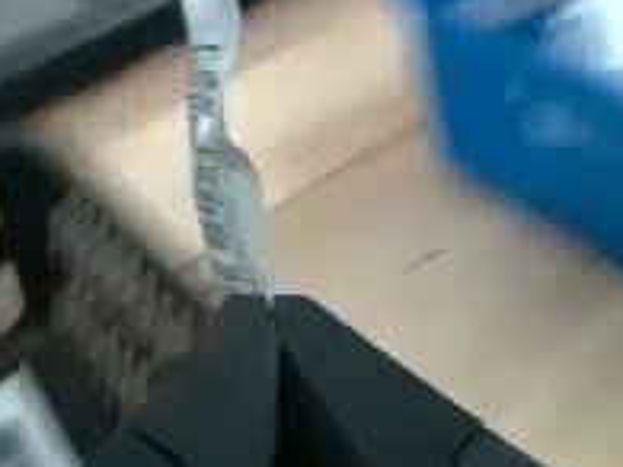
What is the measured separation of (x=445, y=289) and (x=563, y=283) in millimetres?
31

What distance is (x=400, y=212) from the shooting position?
1.000 feet

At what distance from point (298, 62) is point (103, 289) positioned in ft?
0.553

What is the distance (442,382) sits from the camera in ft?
0.836

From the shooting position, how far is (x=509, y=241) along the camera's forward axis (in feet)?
0.965

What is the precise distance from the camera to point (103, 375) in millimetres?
234

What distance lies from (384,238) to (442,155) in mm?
43

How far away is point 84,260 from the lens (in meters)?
0.229

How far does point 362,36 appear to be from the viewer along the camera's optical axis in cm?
38.4

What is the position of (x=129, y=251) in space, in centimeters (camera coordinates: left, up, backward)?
(3.8, -0.4, -21.4)

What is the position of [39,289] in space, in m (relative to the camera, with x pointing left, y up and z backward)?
(0.067, -0.014, -0.249)

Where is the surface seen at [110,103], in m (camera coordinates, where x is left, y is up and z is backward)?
(0.070, 0.045, -0.352)

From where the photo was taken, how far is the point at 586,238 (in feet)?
0.940

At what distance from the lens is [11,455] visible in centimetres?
22.7

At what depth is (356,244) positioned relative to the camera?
29.4 cm
